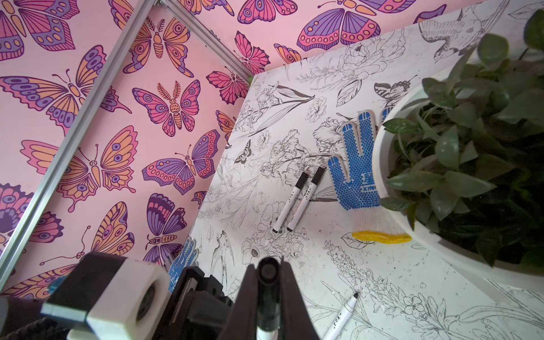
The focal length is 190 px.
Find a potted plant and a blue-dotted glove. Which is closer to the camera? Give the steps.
Potted plant: at (458, 156), depth ≈ 10.6 cm
Blue-dotted glove: at (356, 190), depth ≈ 32.6 cm
Depths: 10.6 < 32.6
Answer: potted plant
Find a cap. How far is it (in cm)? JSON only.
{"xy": [303, 177], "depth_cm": 40.9}
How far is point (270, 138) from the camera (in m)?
0.549
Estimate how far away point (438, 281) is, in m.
0.231
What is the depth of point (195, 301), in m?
0.159
